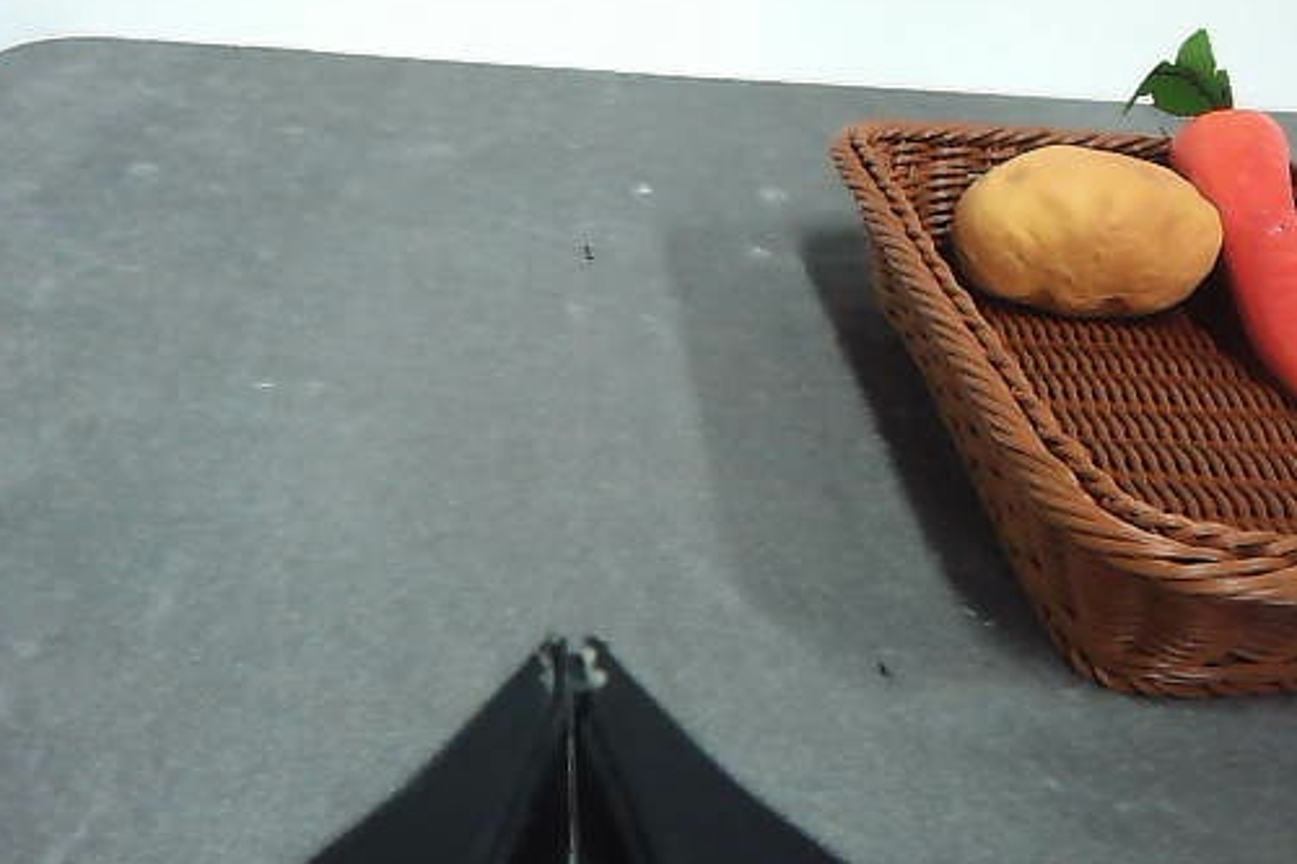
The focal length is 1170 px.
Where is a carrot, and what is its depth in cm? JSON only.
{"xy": [1230, 151], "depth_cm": 45.0}
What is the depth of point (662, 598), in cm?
32.2
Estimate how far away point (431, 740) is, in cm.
27.4
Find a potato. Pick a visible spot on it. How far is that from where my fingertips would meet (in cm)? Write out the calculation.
Where the fingertips would meet: at (571, 678), depth ≈ 13.3 cm
Potato: at (1080, 232), depth ≈ 42.9 cm
Forward = object depth - fingertip depth = 42.9 - 13.3 = 29.6 cm
Right of the fingertips ≈ 18.4 cm
Down from the fingertips ≈ -10.2 cm
Straight-line distance = sqrt(forward^2 + right^2 + down^2) = sqrt(29.6^2 + 18.4^2 + (-10.2)^2) = 36.3 cm
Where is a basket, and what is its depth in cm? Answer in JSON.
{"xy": [1189, 528], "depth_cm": 25.3}
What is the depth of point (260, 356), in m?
0.414
